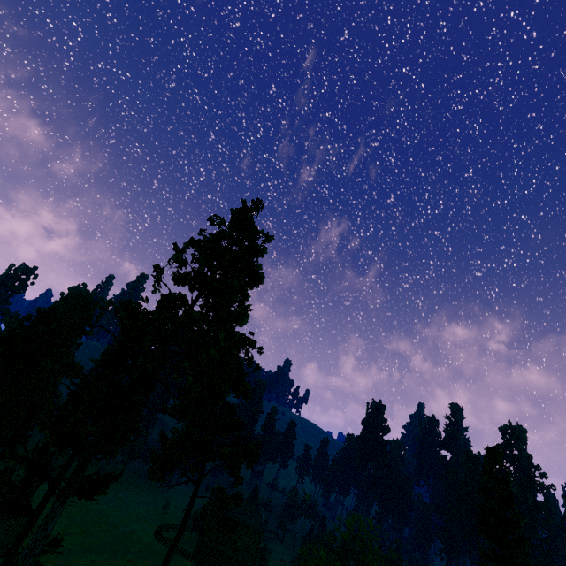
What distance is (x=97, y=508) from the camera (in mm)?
61156

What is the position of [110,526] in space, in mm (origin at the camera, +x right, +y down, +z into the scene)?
(-33582, 47567, 55250)

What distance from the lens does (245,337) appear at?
3375 centimetres

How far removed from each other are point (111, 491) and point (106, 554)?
3612 centimetres

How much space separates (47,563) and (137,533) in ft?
60.1

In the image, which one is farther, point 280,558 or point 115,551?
point 280,558

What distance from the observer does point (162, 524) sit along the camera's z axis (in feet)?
204

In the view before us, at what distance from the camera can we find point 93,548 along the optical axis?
4541 centimetres

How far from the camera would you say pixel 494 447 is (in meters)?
34.2

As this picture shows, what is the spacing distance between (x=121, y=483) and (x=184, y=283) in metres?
84.6

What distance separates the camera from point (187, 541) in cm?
6469

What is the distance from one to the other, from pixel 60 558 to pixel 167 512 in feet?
133

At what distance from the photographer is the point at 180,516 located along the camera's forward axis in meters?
75.5

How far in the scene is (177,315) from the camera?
24.6 meters

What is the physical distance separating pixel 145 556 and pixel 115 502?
94.2 ft

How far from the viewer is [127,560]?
44938 millimetres

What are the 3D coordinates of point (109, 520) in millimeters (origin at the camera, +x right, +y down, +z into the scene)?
(-35443, 48430, 57719)

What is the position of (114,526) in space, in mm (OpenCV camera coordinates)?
(-33226, 48051, 55812)

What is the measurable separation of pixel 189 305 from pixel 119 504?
71037 millimetres
